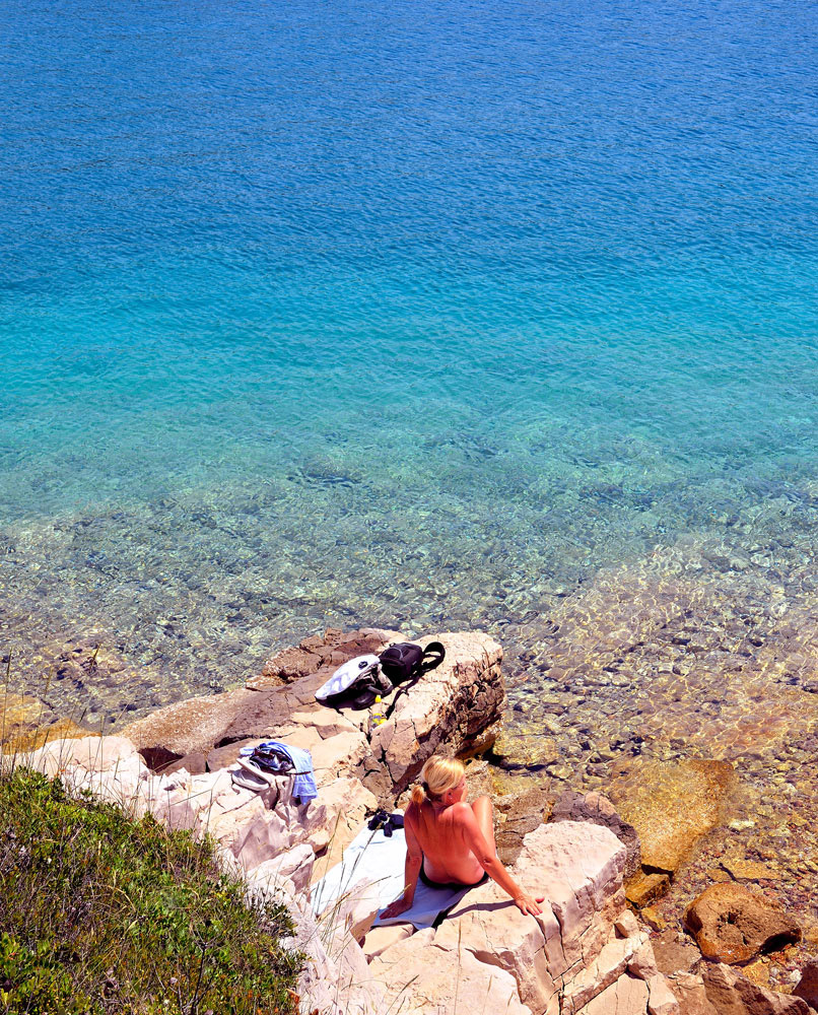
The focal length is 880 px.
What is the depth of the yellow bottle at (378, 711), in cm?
825.0
